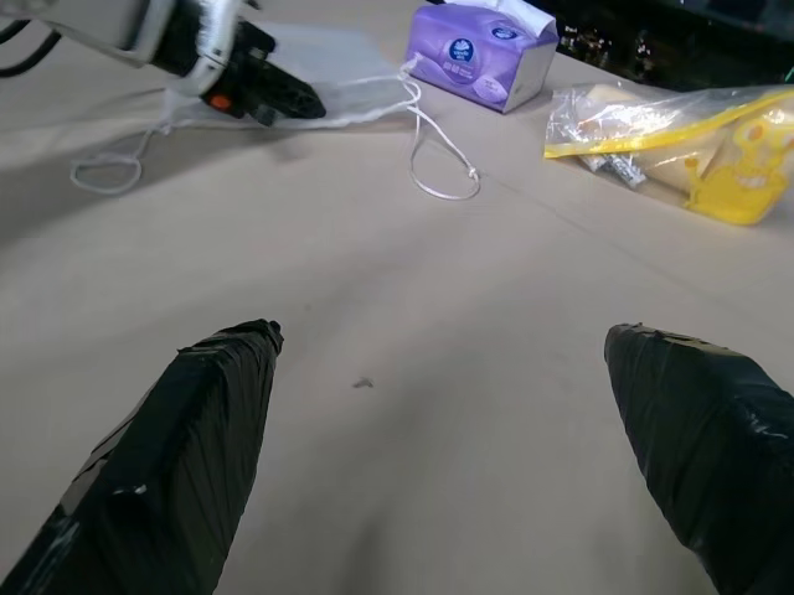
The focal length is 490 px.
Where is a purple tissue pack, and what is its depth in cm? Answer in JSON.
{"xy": [478, 52], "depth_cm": 44.6}
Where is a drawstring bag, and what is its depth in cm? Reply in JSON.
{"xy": [362, 89], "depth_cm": 44.1}
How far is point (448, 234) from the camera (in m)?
0.307
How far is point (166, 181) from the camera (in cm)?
30.1
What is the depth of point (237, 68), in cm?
31.7
